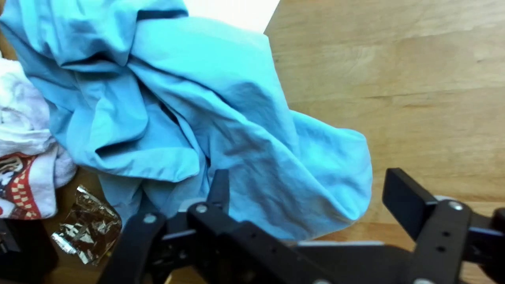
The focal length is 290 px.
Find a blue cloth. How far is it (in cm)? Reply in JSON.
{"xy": [244, 142], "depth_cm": 26.1}
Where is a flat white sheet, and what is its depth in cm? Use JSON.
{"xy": [240, 12], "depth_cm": 27.0}
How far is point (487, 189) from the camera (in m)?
0.27
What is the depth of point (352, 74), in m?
0.27
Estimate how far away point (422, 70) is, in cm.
25.0
